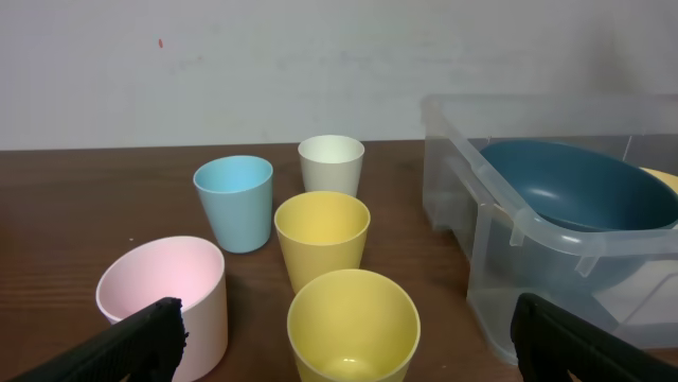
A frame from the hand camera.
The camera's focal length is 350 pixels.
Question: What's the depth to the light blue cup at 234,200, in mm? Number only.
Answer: 312

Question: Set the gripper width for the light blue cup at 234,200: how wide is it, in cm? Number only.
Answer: 6.6

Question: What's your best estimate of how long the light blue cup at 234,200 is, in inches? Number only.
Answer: 4.0

